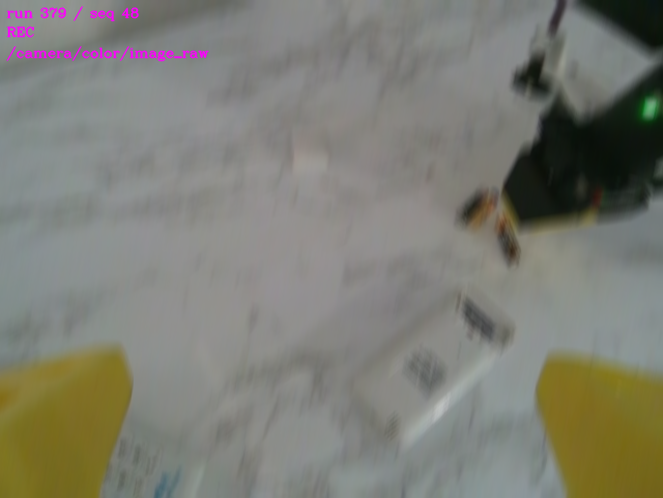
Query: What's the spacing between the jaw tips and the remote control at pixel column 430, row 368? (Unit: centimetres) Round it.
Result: Roughly 21 cm
